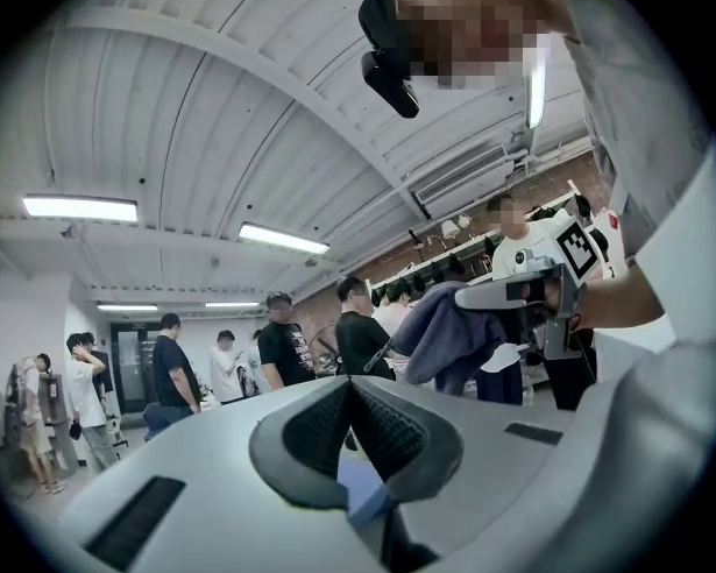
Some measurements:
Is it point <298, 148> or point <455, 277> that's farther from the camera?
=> point <455, 277>
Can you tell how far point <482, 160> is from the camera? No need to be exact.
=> around 172 cm
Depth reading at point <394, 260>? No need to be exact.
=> around 341 cm
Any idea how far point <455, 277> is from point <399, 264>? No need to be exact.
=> around 138 cm
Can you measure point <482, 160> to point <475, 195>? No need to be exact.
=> around 67 cm
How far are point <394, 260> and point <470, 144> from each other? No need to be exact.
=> around 228 cm
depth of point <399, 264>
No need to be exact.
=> around 333 cm
